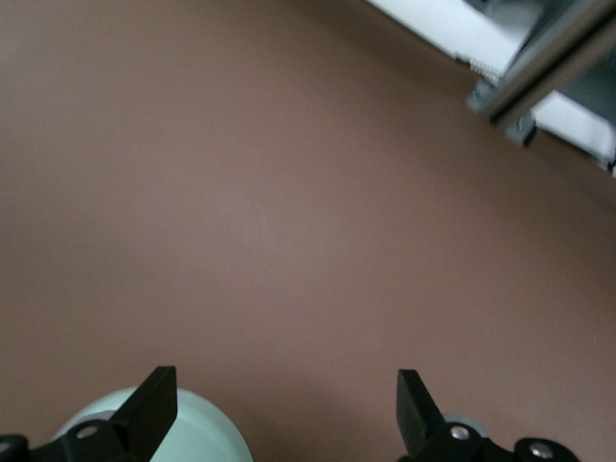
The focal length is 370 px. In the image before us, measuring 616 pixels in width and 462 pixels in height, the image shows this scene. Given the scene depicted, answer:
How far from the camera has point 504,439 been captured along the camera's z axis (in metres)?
0.334

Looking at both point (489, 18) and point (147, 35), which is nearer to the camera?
point (147, 35)

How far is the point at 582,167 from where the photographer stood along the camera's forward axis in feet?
1.299

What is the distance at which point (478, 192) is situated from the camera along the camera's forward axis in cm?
37.9

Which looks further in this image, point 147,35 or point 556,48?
point 147,35

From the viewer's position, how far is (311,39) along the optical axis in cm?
39.8

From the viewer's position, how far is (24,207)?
0.336m

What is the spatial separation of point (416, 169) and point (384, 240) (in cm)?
8.2

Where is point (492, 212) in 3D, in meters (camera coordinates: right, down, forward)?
(0.184, -0.023, 0.376)

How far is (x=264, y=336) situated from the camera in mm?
332

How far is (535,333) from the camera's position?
355mm

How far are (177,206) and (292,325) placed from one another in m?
0.153

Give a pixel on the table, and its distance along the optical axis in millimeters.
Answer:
(289, 192), 361 millimeters

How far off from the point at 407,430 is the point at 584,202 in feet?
1.229

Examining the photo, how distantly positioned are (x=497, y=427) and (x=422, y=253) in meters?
0.170

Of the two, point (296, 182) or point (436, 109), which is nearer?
point (296, 182)

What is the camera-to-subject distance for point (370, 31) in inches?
16.04

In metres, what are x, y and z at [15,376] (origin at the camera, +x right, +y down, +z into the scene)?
(-0.245, 0.118, 0.307)
